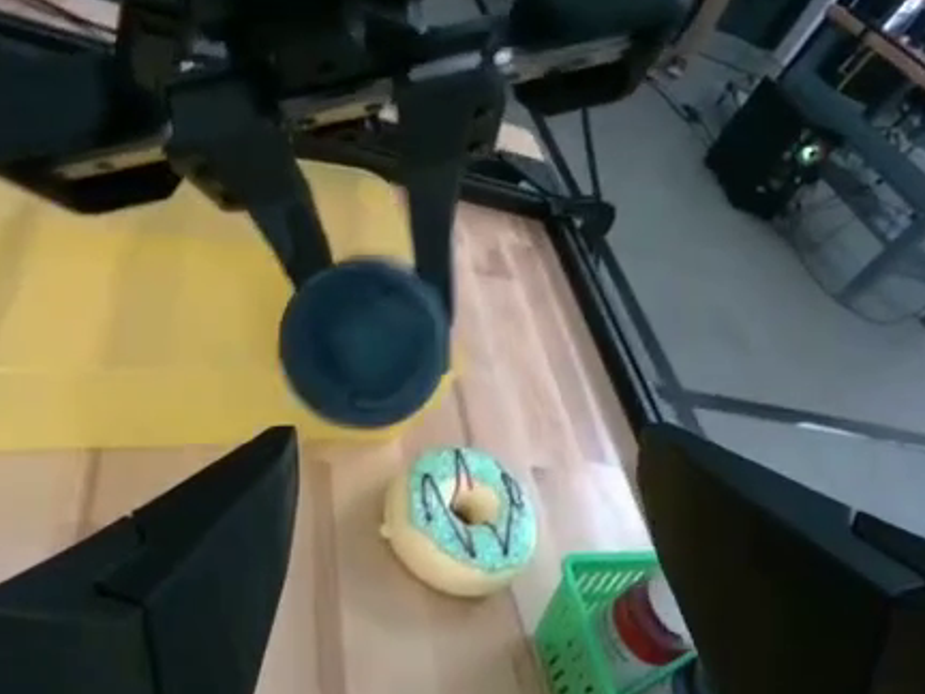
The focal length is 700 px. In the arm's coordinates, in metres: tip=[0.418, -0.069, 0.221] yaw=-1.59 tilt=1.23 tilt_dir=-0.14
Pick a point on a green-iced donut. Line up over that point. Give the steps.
Green-iced donut: pixel (469, 515)
Where the gripper would land: below the image
Error right in the image ≈ 0.091 m
Error up in the image ≈ 0.151 m
Image right, in the arm's axes = (cos(yaw), sin(yaw)) = (cos(-1.59), sin(-1.59)) = (-0.019, -1.000)
Image up, in the arm's axes = (-sin(yaw), cos(yaw)) = (1.000, -0.019)
Move = error right × image right + error up × image up = 0.091 × (-0.019, -1.000) + 0.151 × (1.000, -0.019) = (0.149, -0.094) m
Goal = tip + move = (0.418, -0.069) + (0.149, -0.094) = (0.567, -0.163) m
Length of the move = √(0.149² + (-0.094)²) = 0.176 m
Lined up before the move (within 0.02 m)? 0.176 ≥ 0.02, so no
